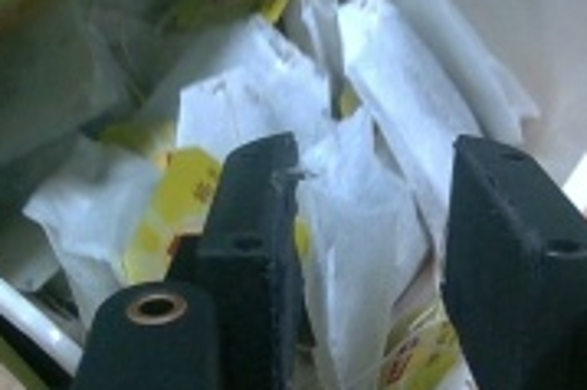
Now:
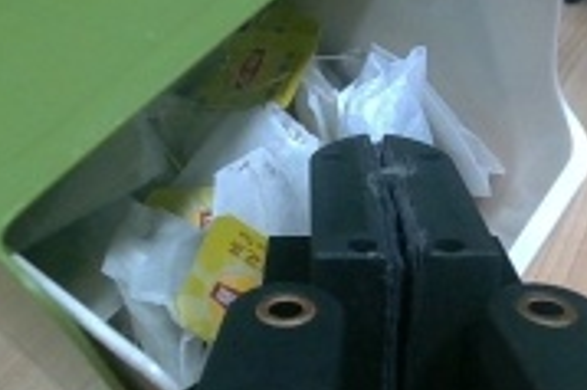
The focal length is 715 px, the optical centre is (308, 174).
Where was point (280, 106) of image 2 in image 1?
[267, 20]
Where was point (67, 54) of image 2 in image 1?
out of view
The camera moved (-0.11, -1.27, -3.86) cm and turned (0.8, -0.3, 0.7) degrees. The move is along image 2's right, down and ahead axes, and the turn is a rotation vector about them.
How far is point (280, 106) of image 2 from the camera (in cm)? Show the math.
Match in image 1: (267, 20)
Lens distortion: small
With the camera's turn undone = (267, 20) rotated by (-0.8, 0.3, -0.7) degrees = (269, 31)
Parallax in y = 31 - 106 = -75 px
Pixels from centre = 31 - 174 = -143 px
Depth = (focal length * move down - pixels from centre * move ahead) / parallax = (715 * (-1.27) - (-143) * (-3.86)) / (-75) = (-908.05 - 551.98) / (-75) = -1460.03 / (-75) = 19.5 cm
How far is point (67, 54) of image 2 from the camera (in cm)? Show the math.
Match in image 1: out of view, so can't triangulate
Estimated depth: about 14.1 cm
